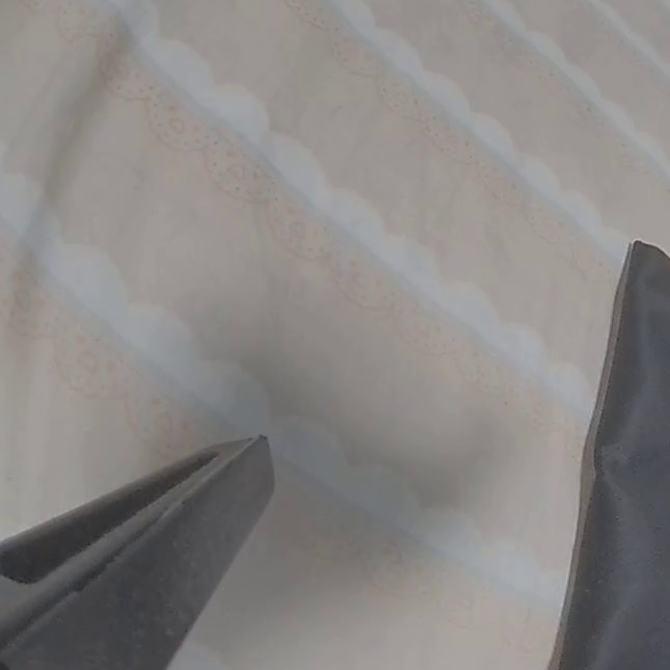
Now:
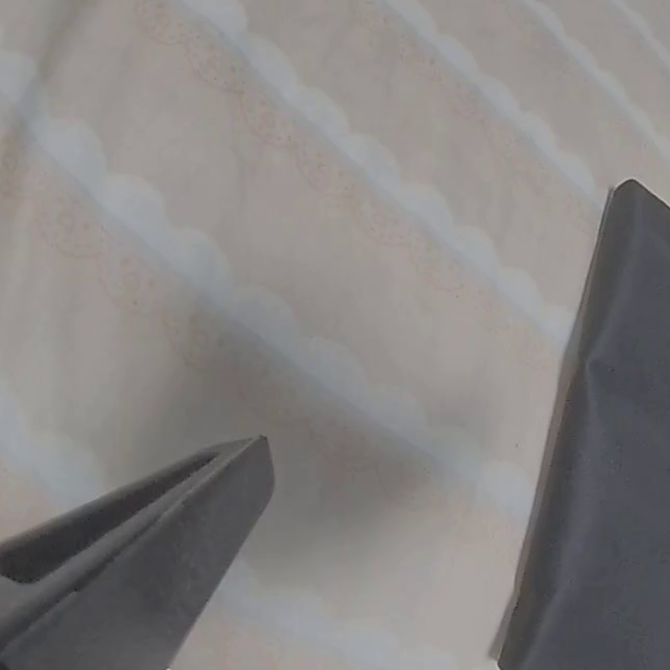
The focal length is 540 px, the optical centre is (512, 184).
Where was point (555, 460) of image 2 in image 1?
[613, 562]
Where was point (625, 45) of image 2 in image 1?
[661, 102]
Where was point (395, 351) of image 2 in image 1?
[445, 468]
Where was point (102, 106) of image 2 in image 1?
[117, 229]
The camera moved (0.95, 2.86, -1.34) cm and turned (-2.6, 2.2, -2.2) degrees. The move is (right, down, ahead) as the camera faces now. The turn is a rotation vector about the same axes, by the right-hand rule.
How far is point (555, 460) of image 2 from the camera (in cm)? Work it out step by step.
Same point in image 1: (613, 562)
Lens distortion: too large to triangulate
Depth by eye ≈ 20.4 cm
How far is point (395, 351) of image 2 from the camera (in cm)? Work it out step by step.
Same point in image 1: (445, 468)
Lens distortion: too large to triangulate
Depth by eye ≈ 19.0 cm
